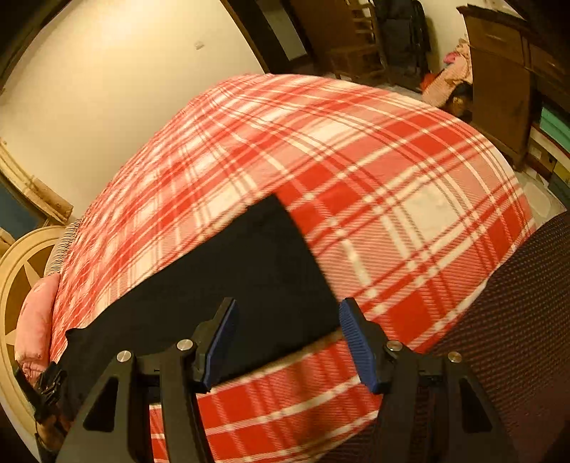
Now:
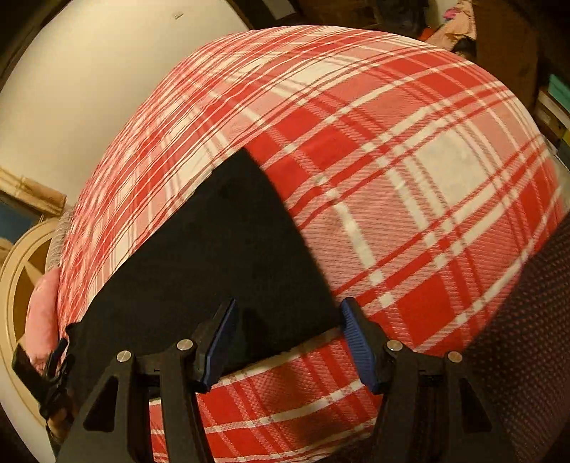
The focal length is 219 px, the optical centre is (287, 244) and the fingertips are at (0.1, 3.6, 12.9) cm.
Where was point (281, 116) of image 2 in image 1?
[301, 169]
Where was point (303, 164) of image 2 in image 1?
[319, 209]
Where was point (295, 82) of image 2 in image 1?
[312, 139]
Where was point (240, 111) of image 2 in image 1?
[265, 159]
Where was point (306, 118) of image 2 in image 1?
[322, 173]
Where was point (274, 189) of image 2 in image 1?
[297, 227]
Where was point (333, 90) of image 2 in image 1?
[344, 150]
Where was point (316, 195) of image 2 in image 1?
[328, 233]
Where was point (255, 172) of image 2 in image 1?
[282, 212]
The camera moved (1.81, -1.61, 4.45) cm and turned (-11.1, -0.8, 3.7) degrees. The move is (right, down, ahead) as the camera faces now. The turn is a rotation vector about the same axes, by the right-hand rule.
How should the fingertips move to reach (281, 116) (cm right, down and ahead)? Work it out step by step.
Same point in image 1: (301, 169)
Lens distortion: too large to triangulate
Depth ~ 17.0 cm
Right of the camera ~ -0.5 cm
Down from the camera ~ -11.3 cm
Offset = (right, down, depth) - fingertips = (-0.5, -11.3, 17.0) - (0.1, 3.6, 12.9) = (-0.6, -14.9, 4.1) cm
Between the fingers? no
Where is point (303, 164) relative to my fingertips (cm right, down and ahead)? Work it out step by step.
Same point in image 1: (319, 209)
Lens distortion: small
With the camera's turn undone = (319, 209) rotated by (11.1, 0.8, -3.7) degrees = (320, 161)
Parallax in x = 320 - 303 = 17 px
Pixels from centre = 320 - 287 = 33 px
Depth = (focal length * move right - pixels from centre * move ahead) / parallax = (219 * 1.81 - 33 * 4.45) / 17 = (396.39 - 146.85) / 17 = 249.54 / 17 = 14.7 cm
Right of the camera ~ 1.2 cm
Down from the camera ~ -5.7 cm
Offset = (right, down, depth) - fingertips = (1.2, -5.7, 14.7) - (0.1, 3.6, 12.9) = (1.1, -9.3, 1.8) cm
Between the fingers? no
